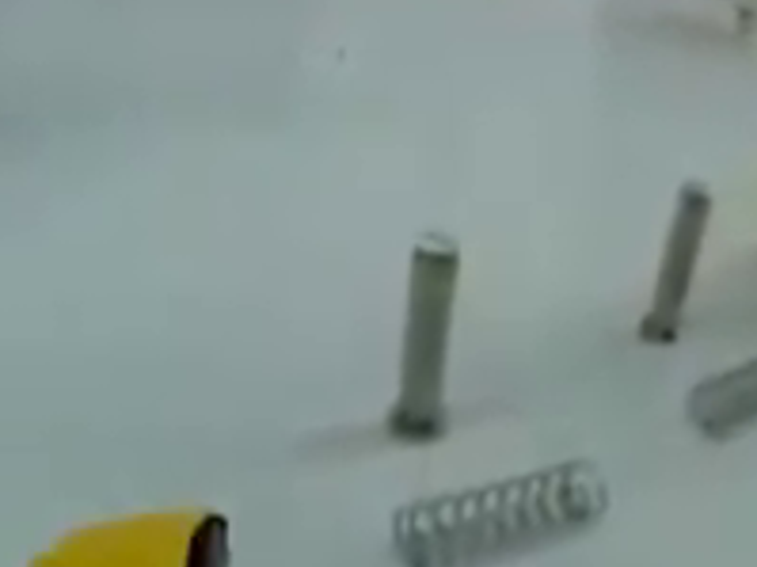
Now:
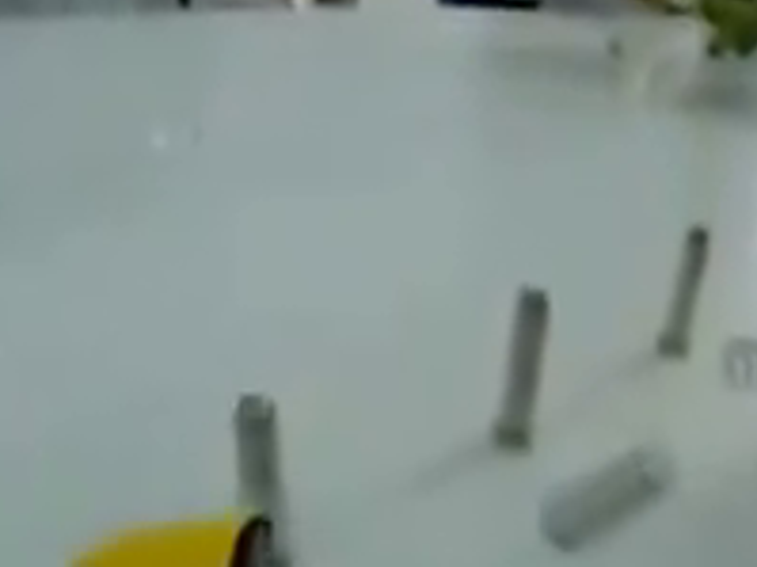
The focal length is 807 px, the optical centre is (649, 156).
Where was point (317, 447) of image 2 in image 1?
[463, 324]
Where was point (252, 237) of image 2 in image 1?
[395, 144]
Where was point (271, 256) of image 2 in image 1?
[415, 161]
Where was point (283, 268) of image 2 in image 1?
[427, 171]
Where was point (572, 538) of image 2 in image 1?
[716, 424]
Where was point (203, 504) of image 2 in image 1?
[345, 365]
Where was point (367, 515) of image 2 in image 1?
[511, 387]
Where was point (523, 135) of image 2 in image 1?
[655, 83]
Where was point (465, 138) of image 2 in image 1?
[600, 81]
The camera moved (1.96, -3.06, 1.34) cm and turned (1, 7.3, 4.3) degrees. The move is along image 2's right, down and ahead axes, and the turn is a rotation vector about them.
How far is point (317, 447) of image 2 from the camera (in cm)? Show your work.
In image 1: (463, 324)
Lens distortion: too large to triangulate
Estimated depth ≈ 24.9 cm
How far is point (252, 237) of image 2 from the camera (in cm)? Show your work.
In image 1: (395, 144)
Lens distortion: too large to triangulate
Estimated depth ≈ 39.4 cm
